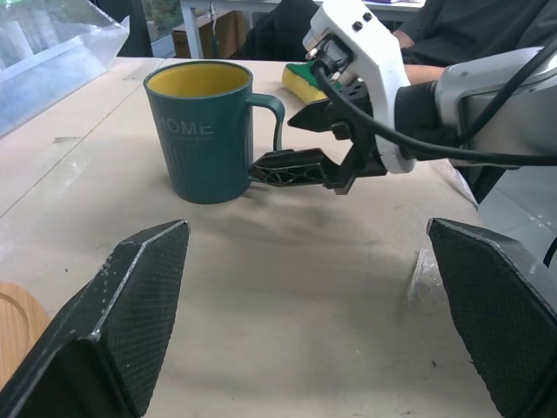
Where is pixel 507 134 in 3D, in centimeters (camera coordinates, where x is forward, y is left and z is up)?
(17.7, -12.0, 4.0)

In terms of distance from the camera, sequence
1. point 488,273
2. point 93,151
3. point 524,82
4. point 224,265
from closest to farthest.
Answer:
point 488,273
point 524,82
point 224,265
point 93,151

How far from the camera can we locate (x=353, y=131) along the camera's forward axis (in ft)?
0.704

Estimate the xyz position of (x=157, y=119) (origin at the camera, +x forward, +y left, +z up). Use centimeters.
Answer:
(24.4, 8.6, 6.5)

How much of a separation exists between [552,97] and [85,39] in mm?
534

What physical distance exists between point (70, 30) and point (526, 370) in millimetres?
572

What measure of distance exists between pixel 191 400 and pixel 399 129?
185 millimetres

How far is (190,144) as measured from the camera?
0.804 ft

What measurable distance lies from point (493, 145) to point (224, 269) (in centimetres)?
17.6

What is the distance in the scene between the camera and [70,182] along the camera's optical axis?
30.5 cm

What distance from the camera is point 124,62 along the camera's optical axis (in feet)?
1.792

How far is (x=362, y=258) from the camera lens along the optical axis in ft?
0.789

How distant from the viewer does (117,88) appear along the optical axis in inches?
18.33

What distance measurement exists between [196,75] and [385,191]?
185 mm

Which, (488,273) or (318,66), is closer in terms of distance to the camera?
(488,273)

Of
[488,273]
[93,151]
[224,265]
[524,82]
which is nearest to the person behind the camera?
[488,273]

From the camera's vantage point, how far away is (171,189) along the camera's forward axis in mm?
297

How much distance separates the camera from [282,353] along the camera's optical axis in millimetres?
186

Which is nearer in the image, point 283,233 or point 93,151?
point 283,233

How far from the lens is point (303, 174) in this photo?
0.242 meters

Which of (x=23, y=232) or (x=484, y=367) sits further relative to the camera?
(x=23, y=232)

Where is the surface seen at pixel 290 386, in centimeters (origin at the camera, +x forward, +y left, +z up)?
(17.3, -0.6, -8.9)

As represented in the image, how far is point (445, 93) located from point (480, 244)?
138 mm
